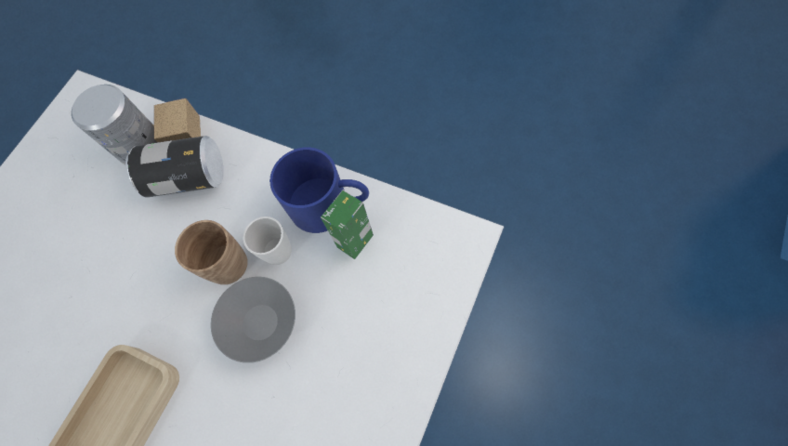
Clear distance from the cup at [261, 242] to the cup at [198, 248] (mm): 12
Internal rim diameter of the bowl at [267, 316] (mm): 106
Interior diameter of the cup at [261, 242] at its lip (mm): 47
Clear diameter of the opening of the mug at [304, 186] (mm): 79
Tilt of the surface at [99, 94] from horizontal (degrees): 0
